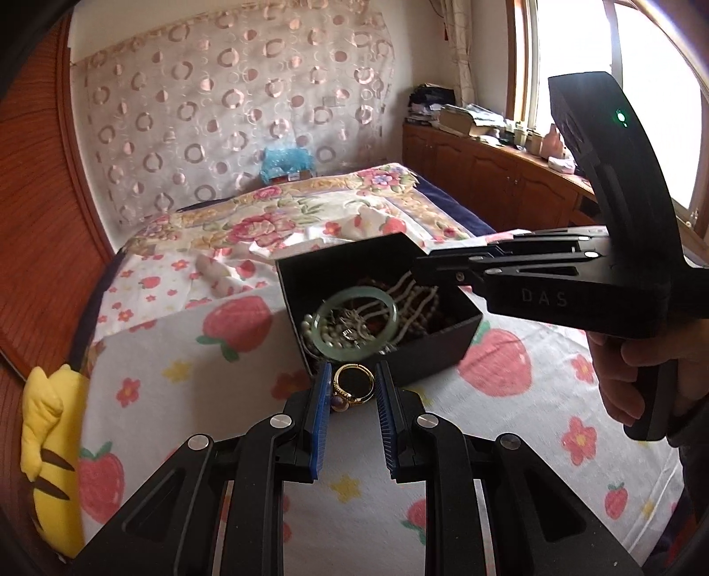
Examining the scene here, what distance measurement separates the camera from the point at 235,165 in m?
1.624

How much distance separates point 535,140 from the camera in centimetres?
116.5

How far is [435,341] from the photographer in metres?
0.173

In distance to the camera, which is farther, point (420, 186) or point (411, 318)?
point (420, 186)

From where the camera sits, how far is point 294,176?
5.478ft

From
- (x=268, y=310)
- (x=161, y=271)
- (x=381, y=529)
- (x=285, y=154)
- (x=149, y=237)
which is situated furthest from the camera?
(x=285, y=154)

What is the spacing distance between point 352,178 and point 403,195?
29.0 centimetres

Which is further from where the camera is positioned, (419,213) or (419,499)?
(419,213)

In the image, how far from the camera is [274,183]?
63.31 inches

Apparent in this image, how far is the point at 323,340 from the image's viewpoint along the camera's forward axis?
0.215m

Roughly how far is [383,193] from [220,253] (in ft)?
2.488

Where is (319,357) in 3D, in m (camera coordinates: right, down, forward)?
(-0.027, 0.044, 0.207)

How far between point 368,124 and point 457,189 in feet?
2.760

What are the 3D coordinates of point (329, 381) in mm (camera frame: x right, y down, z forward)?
(-10, 32, 106)

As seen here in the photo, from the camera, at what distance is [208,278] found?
74.1 centimetres

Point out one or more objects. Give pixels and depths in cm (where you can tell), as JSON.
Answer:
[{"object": "gold ring", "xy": [352, 387]}, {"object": "black jewelry box", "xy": [443, 350], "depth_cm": 18.7}]

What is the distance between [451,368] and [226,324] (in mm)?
216

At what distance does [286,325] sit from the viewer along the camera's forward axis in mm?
252
